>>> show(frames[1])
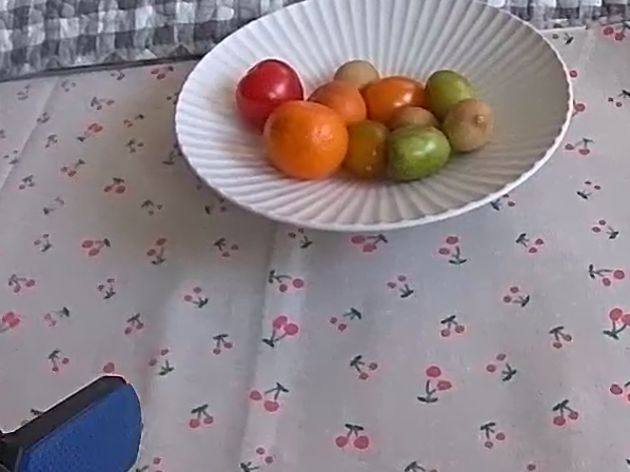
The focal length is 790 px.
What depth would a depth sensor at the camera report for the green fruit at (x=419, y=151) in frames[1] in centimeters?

39.4 centimetres

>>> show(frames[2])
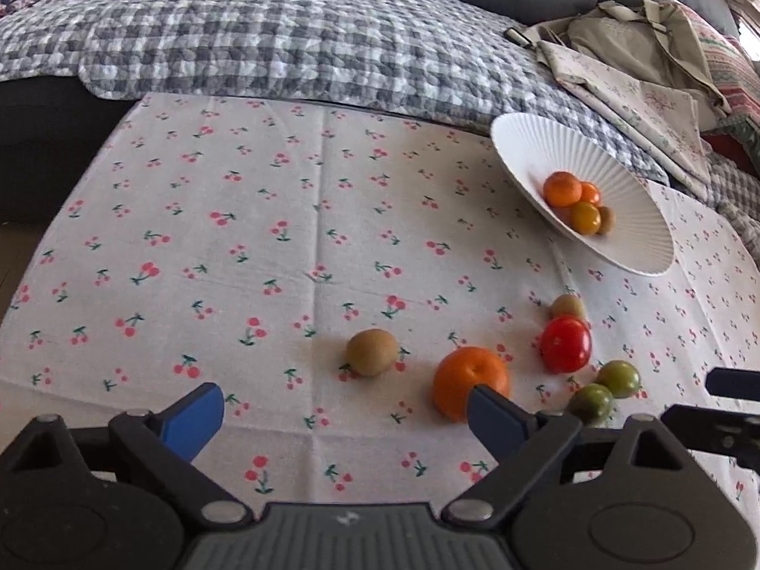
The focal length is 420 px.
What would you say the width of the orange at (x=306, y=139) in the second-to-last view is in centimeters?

4.3 centimetres

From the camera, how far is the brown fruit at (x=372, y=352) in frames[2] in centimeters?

21.7 centimetres

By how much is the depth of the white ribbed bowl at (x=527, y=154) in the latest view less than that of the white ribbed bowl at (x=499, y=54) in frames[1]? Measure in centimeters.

8.9 centimetres

